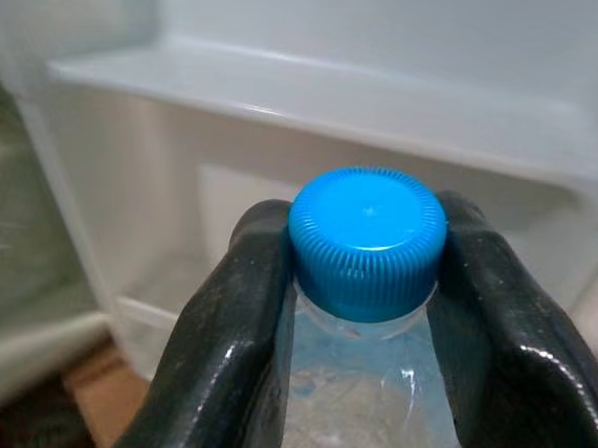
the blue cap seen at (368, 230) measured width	0.028 meters
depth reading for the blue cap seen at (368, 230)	0.075 meters
